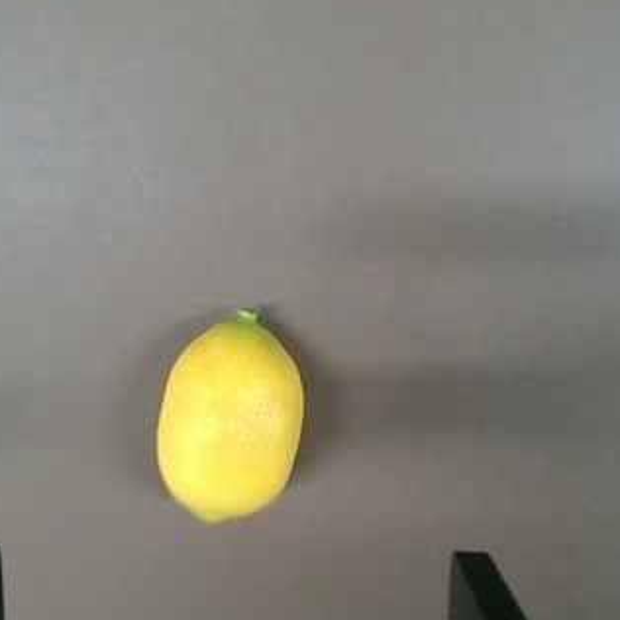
Can I get the width of the lemon, in centimeters? About 6.2 centimetres
If you measured the lemon with a tape, what would you get along its longest side, in centimeters? About 9.5 centimetres
